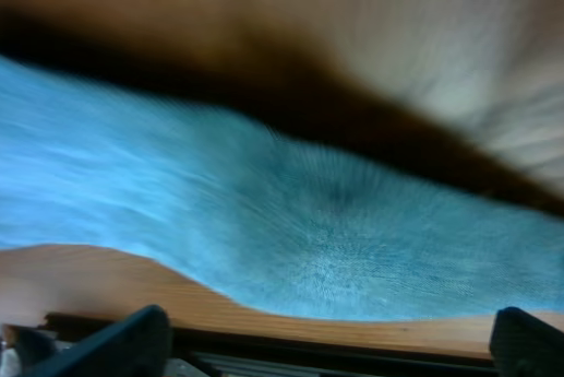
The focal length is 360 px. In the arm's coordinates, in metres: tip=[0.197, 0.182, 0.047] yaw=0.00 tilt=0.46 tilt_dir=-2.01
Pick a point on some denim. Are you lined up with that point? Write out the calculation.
Denim: pixel (397, 224)
Going straight down, the gripper lands at: (362, 179)
Gap right in the image ≈ 0.016 m
Gap up in the image ≈ -0.020 m
Image right, in the arm's axes = (cos(yaw), sin(yaw)) = (cos(0.00), sin(0.00)) = (1.000, 0.000)
Image up, in the arm's axes = (-sin(yaw), cos(yaw)) = (0.000, 1.000)
Move = gap right × image right + gap up × image up = 0.016 × (1.000, 0.000) + (-0.020) × (0.000, 1.000) = (0.016, -0.020) m
New position = tip + move = (0.197, 0.182) + (0.016, -0.020) = (0.213, 0.162) m
Length of the move = √(0.016² + (-0.020)²) = 0.026 m
Lined up (within 0.02 m)? 0.026 ≥ 0.02, so no
